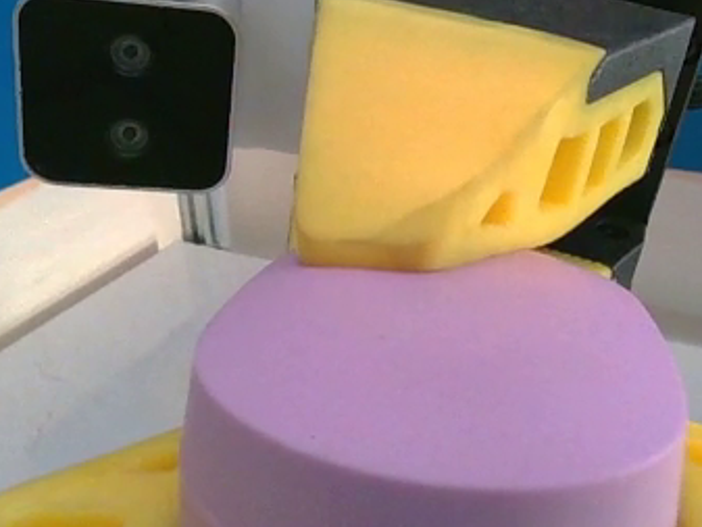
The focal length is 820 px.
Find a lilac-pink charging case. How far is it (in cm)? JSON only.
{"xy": [434, 457], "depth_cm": 5.6}
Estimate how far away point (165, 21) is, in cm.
15.5
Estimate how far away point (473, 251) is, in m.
0.085
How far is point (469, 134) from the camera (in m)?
0.085
